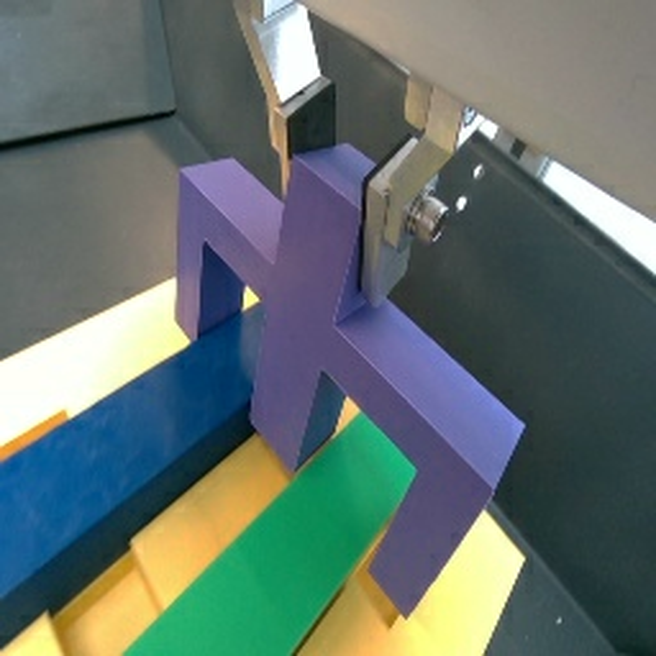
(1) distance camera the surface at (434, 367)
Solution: Around 13.9 centimeters.
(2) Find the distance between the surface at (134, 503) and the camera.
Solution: Around 16.0 centimeters.
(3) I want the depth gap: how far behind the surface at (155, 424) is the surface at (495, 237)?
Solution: Around 9.7 centimeters.
